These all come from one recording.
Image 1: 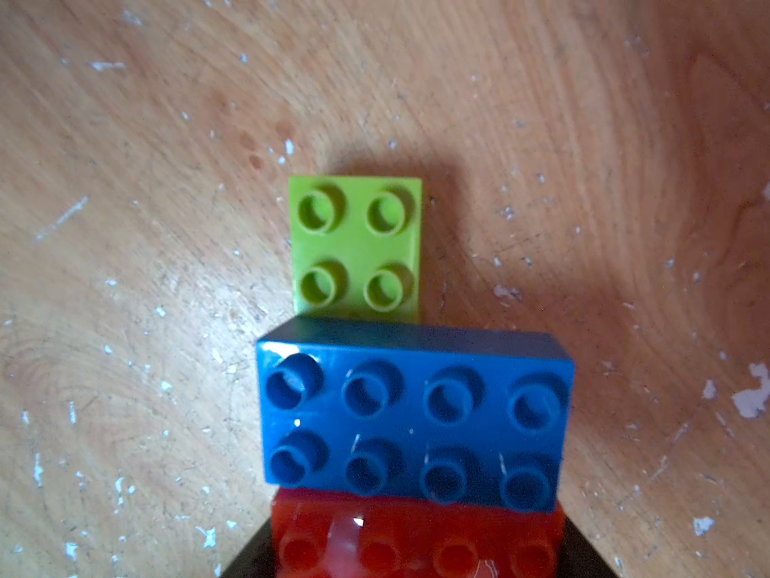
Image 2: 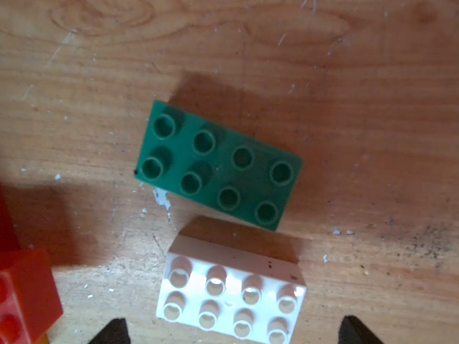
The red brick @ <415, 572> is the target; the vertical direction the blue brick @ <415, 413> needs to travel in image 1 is down.
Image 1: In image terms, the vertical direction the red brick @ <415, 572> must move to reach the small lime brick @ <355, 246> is up.
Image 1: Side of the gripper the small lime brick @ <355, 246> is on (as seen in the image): left
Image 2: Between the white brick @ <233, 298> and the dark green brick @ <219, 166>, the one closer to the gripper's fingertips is the white brick.
